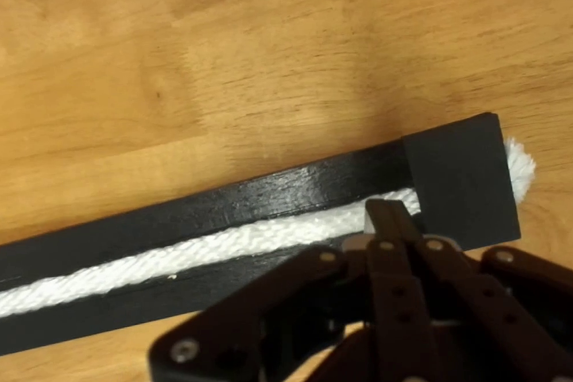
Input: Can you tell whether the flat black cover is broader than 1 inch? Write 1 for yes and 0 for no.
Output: 1
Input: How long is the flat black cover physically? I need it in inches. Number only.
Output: 2.7
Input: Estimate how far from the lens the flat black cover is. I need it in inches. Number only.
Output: 8.9
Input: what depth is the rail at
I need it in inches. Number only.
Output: 9.2
